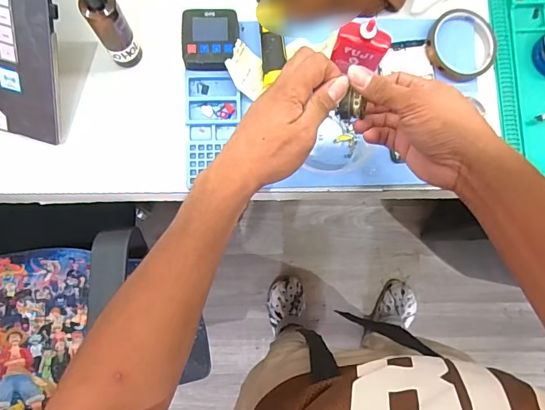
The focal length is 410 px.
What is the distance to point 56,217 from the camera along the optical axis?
0.83m

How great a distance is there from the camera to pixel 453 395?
272 mm

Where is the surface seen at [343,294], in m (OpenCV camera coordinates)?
(0.221, 0.281, 1.288)

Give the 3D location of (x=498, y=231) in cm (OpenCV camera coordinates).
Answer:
(17.9, 2.1, 32.8)

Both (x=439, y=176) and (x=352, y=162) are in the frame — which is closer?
(x=439, y=176)

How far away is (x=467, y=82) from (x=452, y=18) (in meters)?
0.09

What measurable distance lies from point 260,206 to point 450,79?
0.82 meters

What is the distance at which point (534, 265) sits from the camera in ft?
1.01

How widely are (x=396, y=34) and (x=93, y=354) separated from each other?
506 millimetres

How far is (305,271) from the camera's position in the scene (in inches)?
51.30

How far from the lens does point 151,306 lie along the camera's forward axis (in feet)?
1.04

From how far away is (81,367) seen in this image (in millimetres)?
290

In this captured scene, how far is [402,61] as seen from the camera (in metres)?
0.53

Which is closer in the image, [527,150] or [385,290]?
[527,150]

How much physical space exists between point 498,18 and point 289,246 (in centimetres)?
86.4

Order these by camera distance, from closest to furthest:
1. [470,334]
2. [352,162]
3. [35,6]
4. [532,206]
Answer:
[532,206], [35,6], [352,162], [470,334]

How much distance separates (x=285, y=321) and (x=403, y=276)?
0.40 m

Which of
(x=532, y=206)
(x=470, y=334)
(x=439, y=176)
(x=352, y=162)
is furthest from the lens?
(x=470, y=334)

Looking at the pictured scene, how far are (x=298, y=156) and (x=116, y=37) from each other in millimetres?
266

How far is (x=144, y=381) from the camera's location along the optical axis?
298mm

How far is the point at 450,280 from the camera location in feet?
4.15

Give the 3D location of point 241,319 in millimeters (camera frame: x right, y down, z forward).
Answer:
(-95, 355, 1277)

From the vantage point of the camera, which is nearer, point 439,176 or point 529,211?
point 529,211
